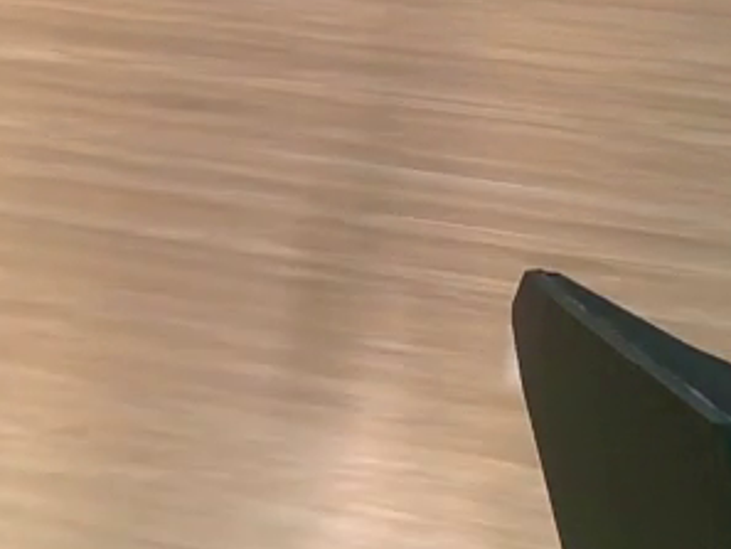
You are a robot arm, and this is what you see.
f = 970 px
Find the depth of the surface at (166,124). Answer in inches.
About 14.0 inches.
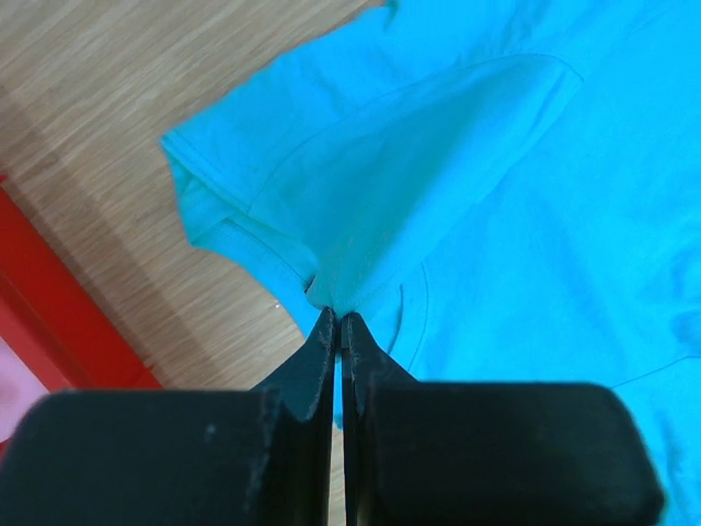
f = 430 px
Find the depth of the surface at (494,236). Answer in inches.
About 10.4 inches.
